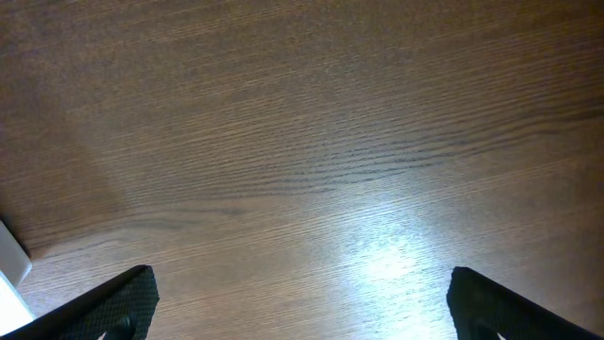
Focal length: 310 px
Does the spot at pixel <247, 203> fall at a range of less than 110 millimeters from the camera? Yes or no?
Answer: no
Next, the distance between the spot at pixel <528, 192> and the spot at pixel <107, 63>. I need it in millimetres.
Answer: approx. 339 millimeters
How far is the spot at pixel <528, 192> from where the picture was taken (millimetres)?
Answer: approx. 257 millimeters
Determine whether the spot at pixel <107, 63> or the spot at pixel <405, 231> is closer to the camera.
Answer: the spot at pixel <107, 63>
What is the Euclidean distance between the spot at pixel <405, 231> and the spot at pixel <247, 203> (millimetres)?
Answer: approx. 135 millimeters
